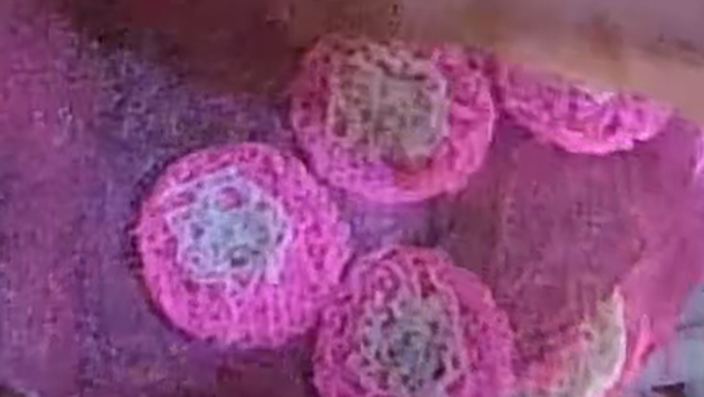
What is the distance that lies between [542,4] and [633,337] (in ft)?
0.605

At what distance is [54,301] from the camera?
465mm

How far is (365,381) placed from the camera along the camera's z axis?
0.481m

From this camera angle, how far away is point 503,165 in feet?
1.619

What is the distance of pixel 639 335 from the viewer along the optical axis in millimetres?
516

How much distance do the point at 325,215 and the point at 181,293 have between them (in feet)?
0.214

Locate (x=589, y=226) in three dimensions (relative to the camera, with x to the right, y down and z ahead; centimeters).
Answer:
(9.6, 1.1, 49.7)

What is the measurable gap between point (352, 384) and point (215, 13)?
15.8 centimetres

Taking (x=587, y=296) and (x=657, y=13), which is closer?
(x=657, y=13)

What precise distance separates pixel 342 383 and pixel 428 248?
0.064 meters

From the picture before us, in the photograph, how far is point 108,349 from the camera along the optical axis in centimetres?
46.8

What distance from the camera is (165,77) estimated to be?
0.472 metres

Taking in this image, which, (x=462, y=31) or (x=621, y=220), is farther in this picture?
(x=621, y=220)

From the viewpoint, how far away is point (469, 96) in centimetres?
49.1

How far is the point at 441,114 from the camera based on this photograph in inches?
19.18

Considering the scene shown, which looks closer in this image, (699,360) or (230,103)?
(230,103)

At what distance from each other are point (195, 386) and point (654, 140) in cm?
21.2

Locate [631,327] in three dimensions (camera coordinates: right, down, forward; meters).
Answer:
(0.115, 0.053, 0.512)

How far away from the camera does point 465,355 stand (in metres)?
0.483

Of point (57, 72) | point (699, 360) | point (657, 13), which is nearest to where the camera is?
point (657, 13)

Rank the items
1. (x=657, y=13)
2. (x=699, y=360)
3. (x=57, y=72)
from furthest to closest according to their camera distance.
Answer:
1. (x=699, y=360)
2. (x=57, y=72)
3. (x=657, y=13)

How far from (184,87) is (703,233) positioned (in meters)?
0.231

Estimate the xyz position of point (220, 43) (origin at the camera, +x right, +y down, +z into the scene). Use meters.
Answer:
(-0.053, -0.062, 0.472)
